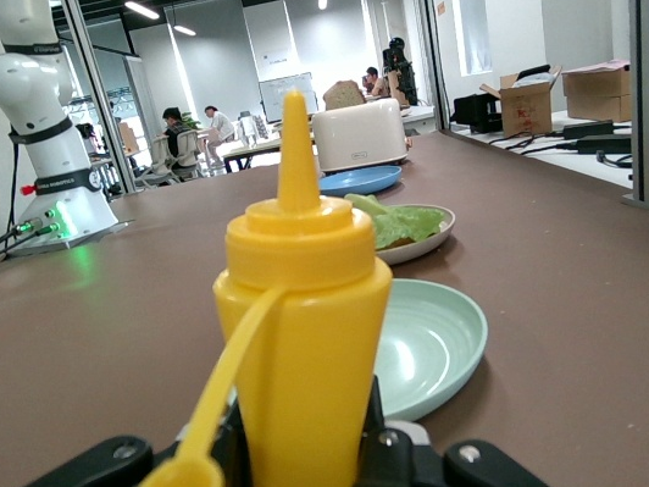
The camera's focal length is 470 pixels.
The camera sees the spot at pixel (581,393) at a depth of 278 millimetres.
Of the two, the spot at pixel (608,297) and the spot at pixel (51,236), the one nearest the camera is the spot at pixel (608,297).
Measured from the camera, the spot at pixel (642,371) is 285 millimetres away.
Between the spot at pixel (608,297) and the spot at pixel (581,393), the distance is 133 millimetres.
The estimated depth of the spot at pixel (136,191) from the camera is 1768 millimetres.
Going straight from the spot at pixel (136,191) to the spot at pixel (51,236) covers 764 millimetres.
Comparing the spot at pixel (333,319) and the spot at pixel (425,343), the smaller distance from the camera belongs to the spot at pixel (333,319).
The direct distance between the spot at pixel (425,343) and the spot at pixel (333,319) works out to 267 millimetres.
